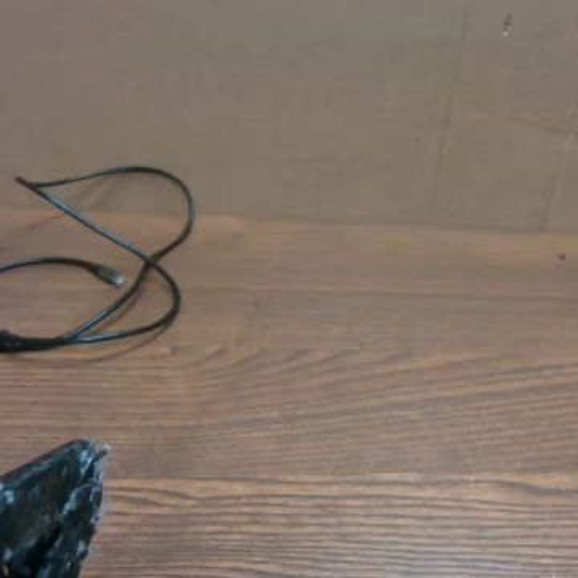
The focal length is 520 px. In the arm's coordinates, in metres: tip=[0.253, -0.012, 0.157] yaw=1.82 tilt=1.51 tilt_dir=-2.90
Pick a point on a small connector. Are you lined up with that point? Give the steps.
Small connector: pixel (108, 273)
Where the gripper would land if lowered straight down: below the picture
Gap right in the picture ≈ -0.213 m
Gap up in the picture ≈ 0.346 m
Picture right, in the arm's axes = (cos(yaw), sin(yaw)) = (cos(1.82), sin(1.82)) = (-0.247, 0.969)
Picture up, in the arm's axes = (-sin(yaw), cos(yaw)) = (-0.969, -0.247)
Move = gap right × picture right + gap up × picture up = -0.213 × (-0.247, 0.969) + 0.346 × (-0.969, -0.247) = (-0.283, -0.292) m
New position = tip + move = (0.253, -0.012) + (-0.283, -0.292) = (-0.030, -0.304) m
Length of the move = √((-0.283)² + (-0.292)²) = 0.407 m
Lined up (within 0.02 m)? 0.407 ≥ 0.02, so no
